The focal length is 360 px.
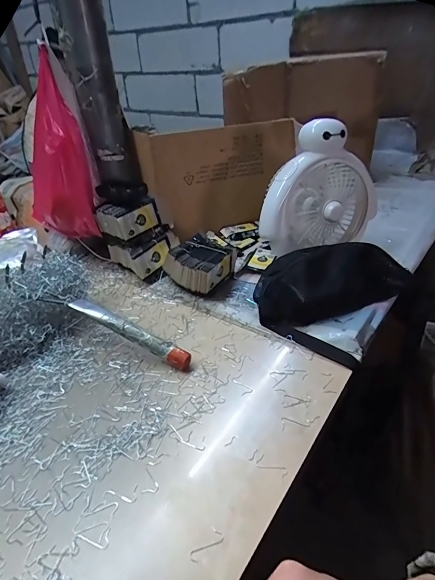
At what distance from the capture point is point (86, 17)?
0.634 m

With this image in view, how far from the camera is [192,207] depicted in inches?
33.18

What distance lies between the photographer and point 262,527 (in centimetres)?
34.5

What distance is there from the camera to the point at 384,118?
1414 millimetres

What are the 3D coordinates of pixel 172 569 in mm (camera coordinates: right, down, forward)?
(-41, 250, 318)

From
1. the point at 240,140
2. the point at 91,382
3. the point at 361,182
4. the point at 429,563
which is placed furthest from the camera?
the point at 240,140

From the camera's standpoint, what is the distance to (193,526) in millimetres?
347

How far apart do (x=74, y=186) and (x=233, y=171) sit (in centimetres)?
35.9

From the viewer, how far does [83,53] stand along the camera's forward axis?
0.653m

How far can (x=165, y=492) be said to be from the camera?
1.234 feet

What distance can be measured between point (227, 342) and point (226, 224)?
0.402 meters

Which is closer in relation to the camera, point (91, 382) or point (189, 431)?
point (189, 431)

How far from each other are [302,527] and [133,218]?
0.889 metres

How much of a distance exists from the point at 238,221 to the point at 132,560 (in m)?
0.712

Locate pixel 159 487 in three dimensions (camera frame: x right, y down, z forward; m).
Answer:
(-0.062, 0.211, 0.380)

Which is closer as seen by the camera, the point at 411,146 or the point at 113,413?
the point at 113,413

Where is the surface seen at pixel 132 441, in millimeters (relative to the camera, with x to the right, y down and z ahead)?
(-102, 182, 428)

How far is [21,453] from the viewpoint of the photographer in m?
0.421

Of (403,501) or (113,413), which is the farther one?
(403,501)

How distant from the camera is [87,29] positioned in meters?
0.641

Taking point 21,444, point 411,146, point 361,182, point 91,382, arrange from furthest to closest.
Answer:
point 411,146, point 361,182, point 91,382, point 21,444

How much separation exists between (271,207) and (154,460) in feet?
1.545

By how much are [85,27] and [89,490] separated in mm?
739
